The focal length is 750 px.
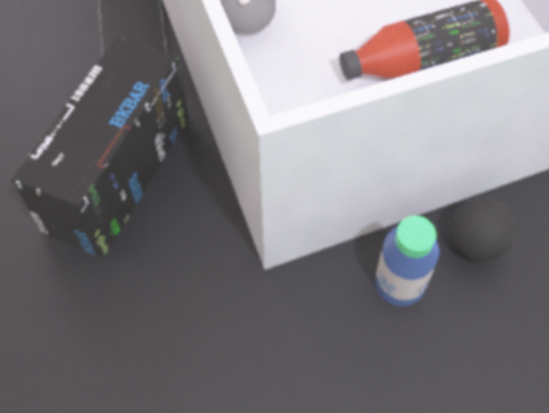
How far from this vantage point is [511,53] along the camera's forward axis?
0.53 metres

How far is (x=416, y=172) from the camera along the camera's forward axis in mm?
631

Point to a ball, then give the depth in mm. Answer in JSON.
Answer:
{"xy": [249, 11], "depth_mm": 768}

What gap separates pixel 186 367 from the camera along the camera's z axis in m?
0.65

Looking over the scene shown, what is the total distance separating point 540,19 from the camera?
2.665ft

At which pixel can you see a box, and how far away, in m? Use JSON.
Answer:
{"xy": [105, 146], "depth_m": 0.634}

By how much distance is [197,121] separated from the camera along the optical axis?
30.10 inches

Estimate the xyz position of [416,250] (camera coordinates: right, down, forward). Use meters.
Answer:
(0.111, 0.033, 0.589)

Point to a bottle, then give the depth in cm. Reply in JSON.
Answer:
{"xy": [430, 40], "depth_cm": 73.9}

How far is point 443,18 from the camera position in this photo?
29.39 inches

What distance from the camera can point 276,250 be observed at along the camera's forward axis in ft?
2.18

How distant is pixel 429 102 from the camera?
0.54m

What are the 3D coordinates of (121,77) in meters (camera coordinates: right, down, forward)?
(-0.134, -0.115, 0.668)
